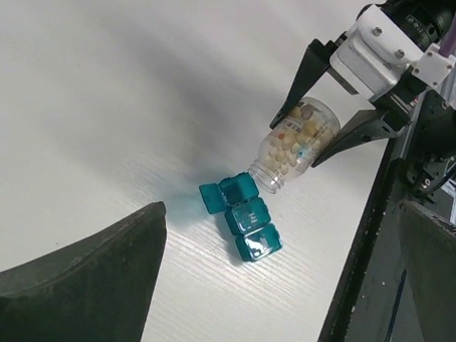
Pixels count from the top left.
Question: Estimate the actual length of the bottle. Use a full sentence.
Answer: The maximum extent of the bottle is roughly 0.097m.

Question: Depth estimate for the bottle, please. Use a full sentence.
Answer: The picture puts the bottle at a depth of 0.362m.

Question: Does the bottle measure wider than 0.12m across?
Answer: no

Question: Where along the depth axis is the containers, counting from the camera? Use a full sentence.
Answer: In camera coordinates, the containers have a depth of 0.393m.

